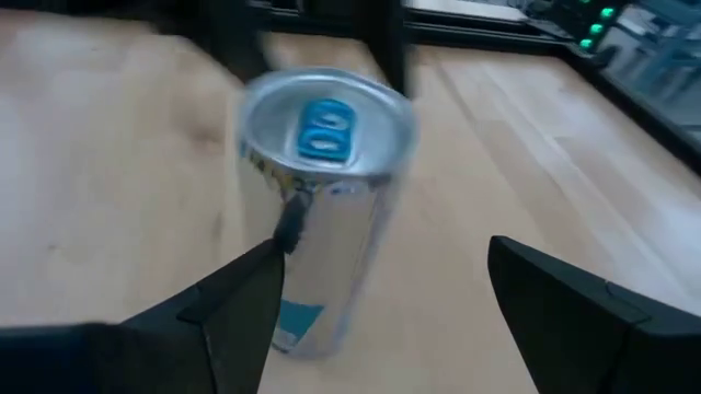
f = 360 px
* **tool tip to the canned beverage seen at (x=326, y=132) along axis:** 7 millimeters.
* **fingertip centering move for the canned beverage seen at (x=326, y=132):** Left: 17 millimeters; up: 36 millimeters.
